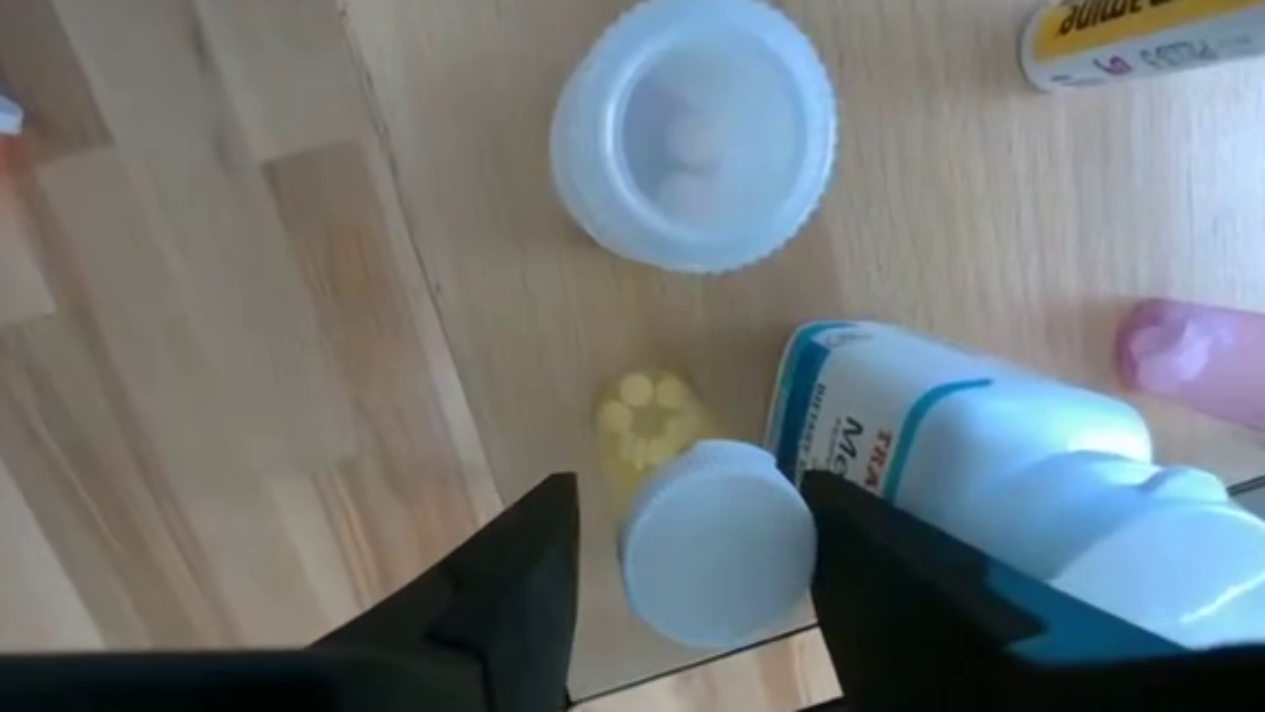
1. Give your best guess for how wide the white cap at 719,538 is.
25 mm
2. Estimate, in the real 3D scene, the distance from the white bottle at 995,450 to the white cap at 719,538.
36 mm
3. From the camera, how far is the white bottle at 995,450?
89 mm
